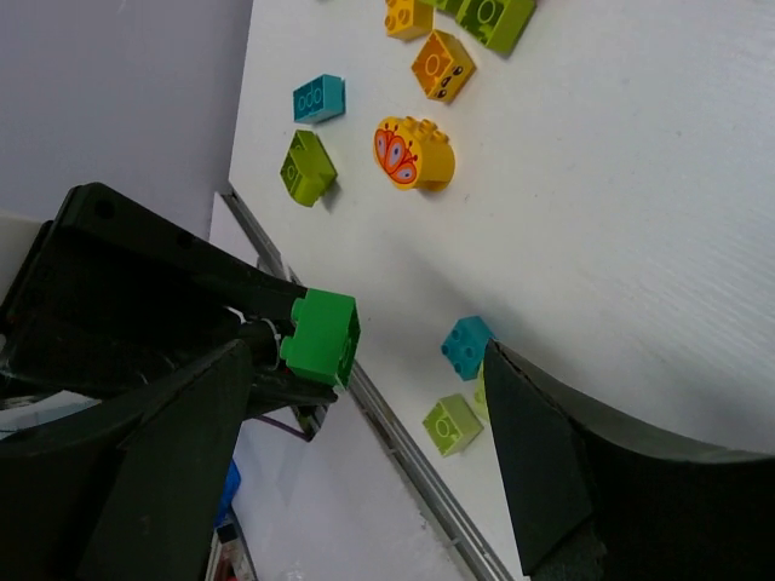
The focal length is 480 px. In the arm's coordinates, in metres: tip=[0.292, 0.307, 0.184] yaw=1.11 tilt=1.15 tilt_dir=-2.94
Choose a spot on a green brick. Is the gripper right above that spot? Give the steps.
Green brick: at (451, 424)
Spot straight below the gripper: (630, 315)
Gap right in the image: about -0.118 m
Gap up in the image: about -0.091 m
Image right, in the arm's axes = (cos(yaw), sin(yaw)) = (cos(1.11), sin(1.11)) = (0.445, 0.896)
Image up, in the arm's axes = (-sin(yaw), cos(yaw)) = (-0.896, 0.445)
Move = gap right * image right + gap up * image up = -0.118 * (0.445, 0.896) + (-0.091) * (-0.896, 0.445) = (0.029, -0.146) m
Target = tip + move = (0.292, 0.307) + (0.029, -0.146) = (0.321, 0.161) m
Distance to move = sqrt(0.029^2 + (-0.146)^2) = 0.149 m
Lined up (within 0.02 m)? 0.149 >= 0.02, so no
